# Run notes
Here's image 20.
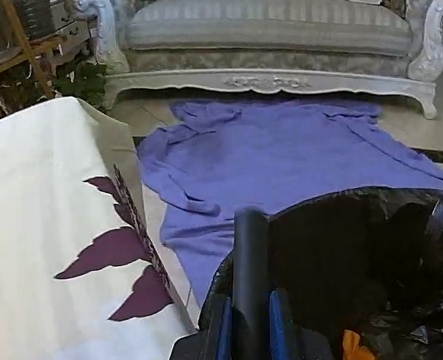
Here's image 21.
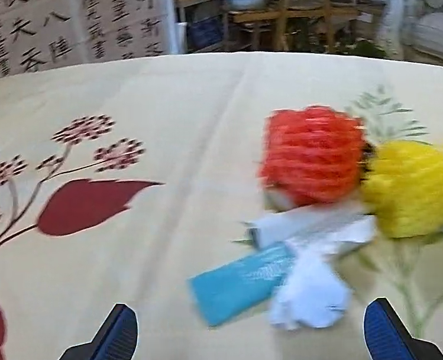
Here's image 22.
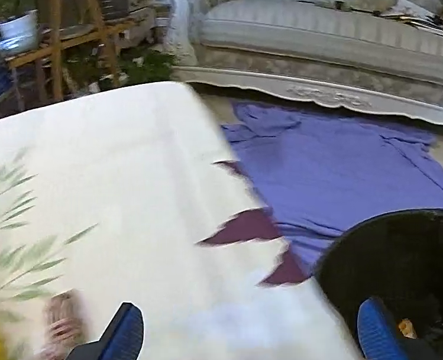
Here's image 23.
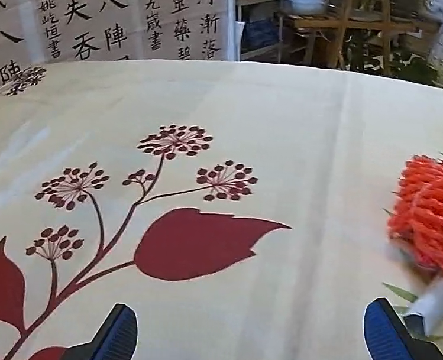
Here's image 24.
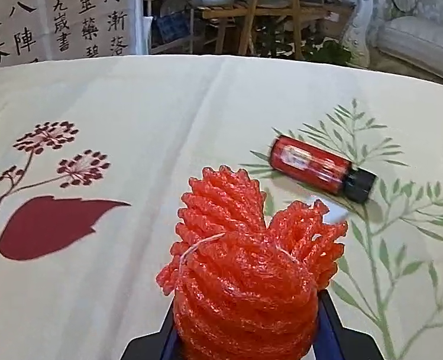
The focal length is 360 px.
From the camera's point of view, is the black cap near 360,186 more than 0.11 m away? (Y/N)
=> Y
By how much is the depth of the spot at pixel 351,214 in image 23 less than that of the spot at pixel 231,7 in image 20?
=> 1.25 m
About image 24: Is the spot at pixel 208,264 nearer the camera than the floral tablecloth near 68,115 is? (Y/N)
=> Y
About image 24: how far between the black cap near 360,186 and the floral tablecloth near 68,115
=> 0.26 m
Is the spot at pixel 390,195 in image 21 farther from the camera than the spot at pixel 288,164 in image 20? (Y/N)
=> N
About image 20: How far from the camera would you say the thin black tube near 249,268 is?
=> 0.13 m
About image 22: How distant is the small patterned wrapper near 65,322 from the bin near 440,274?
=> 0.37 m
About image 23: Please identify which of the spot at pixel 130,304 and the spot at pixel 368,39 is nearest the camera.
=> the spot at pixel 130,304
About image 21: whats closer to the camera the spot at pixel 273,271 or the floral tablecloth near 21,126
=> the spot at pixel 273,271
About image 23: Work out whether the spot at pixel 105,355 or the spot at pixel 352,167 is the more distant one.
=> the spot at pixel 352,167
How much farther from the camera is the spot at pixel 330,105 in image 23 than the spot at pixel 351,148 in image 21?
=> 0.15 m
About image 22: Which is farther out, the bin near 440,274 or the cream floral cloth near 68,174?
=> the bin
